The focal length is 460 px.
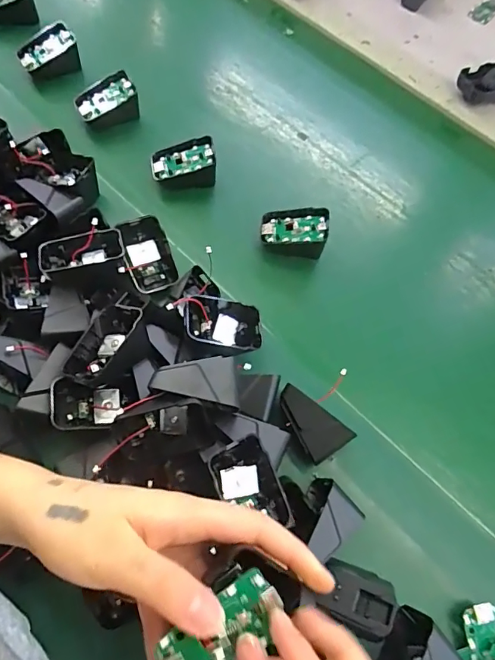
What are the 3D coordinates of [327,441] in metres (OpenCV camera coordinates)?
(0.063, 0.088, 0.361)

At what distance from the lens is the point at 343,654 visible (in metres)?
0.210

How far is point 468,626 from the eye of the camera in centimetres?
33.2

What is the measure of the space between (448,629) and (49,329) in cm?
39.3

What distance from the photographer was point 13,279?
1.420ft

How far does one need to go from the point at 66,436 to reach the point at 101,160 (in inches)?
13.00

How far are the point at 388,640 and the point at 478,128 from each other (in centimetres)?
59.3

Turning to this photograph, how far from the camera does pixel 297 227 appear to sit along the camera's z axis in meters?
0.477

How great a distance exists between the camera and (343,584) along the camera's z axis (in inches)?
13.01

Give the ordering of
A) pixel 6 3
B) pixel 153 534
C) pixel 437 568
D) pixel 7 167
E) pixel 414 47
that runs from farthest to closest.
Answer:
pixel 414 47, pixel 6 3, pixel 7 167, pixel 437 568, pixel 153 534

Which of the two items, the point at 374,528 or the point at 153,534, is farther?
the point at 374,528

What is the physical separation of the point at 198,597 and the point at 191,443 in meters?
0.152

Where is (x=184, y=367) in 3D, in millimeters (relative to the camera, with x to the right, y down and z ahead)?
(-46, 28, 338)

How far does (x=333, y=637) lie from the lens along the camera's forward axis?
0.214 metres

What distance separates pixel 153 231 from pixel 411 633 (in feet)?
1.300

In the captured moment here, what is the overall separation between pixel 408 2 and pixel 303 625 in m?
0.840

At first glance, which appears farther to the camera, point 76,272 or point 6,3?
point 6,3

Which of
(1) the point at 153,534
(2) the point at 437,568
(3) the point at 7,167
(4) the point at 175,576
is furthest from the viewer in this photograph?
(3) the point at 7,167

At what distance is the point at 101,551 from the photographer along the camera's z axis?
210mm

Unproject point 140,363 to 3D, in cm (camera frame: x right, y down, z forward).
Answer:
(-8.8, 2.8, 38.2)

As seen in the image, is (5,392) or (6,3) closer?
(5,392)

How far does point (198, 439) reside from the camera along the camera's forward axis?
1.149ft

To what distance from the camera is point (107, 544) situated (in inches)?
8.33
